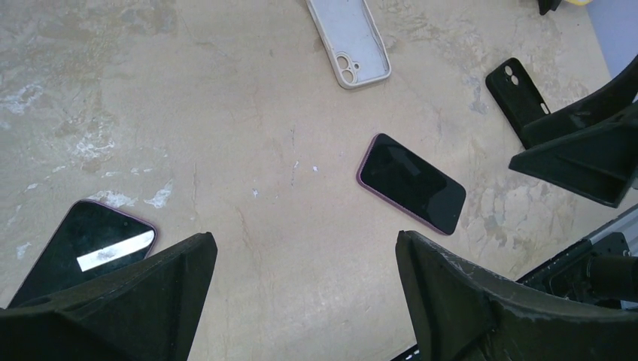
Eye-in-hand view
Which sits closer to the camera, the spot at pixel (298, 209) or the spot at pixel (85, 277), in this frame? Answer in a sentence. The spot at pixel (85, 277) is closer to the camera.
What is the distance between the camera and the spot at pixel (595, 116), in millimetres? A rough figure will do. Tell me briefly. Around 312 millimetres.
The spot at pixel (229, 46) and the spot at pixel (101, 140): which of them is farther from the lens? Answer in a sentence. The spot at pixel (229, 46) sits farther back.
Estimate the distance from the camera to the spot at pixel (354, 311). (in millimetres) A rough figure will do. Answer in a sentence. I'd estimate 351 millimetres.
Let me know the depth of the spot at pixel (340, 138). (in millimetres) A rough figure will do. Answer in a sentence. The spot at pixel (340, 138) sits about 372 millimetres away.
